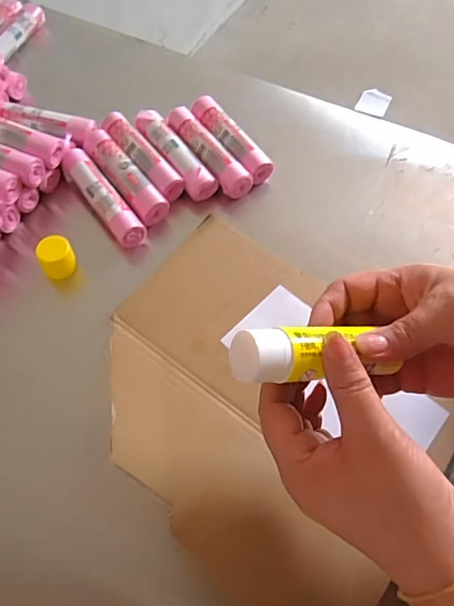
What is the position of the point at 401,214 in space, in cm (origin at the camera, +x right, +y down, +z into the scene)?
(17.6, -9.0, 46.2)

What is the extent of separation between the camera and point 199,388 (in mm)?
357

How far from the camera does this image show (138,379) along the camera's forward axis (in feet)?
1.16

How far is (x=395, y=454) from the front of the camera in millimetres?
214

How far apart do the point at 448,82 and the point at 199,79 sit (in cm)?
115.0

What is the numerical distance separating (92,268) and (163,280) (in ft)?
0.39

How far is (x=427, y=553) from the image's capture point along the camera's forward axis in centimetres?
20.1

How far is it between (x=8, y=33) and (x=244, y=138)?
0.35m

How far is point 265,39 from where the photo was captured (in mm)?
1457

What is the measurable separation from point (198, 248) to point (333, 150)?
0.674ft

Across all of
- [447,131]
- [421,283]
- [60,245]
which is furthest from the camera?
[447,131]

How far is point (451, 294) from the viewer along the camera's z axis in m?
0.25

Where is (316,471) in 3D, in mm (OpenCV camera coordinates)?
(43, 81, 225)

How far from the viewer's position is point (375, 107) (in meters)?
1.33

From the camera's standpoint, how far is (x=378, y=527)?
0.21m

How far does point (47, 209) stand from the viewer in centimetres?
46.4

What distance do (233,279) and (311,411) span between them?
0.507 ft

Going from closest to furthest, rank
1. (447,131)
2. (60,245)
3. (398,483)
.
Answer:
(398,483)
(60,245)
(447,131)

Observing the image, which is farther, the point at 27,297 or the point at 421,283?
the point at 27,297

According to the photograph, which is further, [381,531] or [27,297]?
[27,297]

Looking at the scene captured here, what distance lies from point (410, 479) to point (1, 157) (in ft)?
1.35

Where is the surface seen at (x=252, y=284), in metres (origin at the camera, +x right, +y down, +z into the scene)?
(0.022, -0.017, 0.409)

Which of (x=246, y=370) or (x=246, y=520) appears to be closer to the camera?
(x=246, y=370)
